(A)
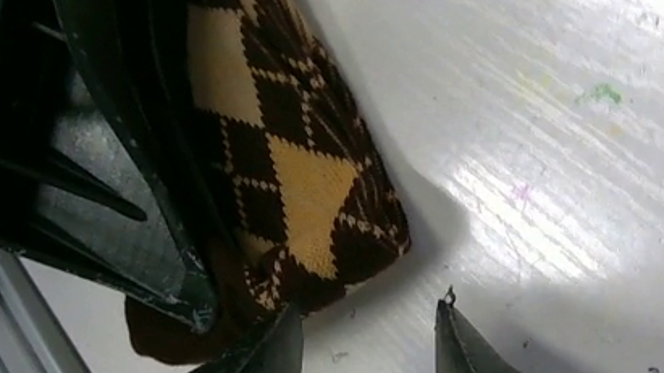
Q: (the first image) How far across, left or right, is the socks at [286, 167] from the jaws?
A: 2.4 centimetres to the left
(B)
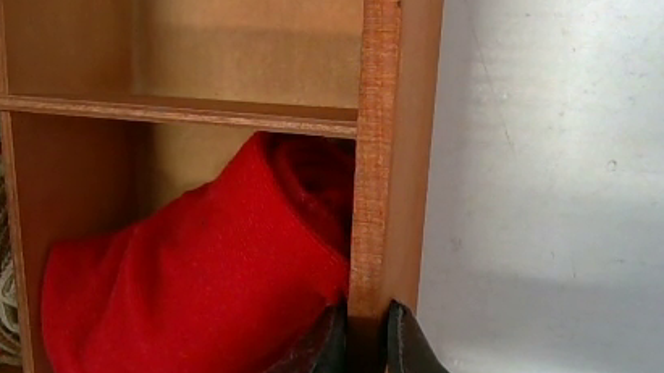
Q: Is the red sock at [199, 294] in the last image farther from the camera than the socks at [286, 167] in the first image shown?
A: no
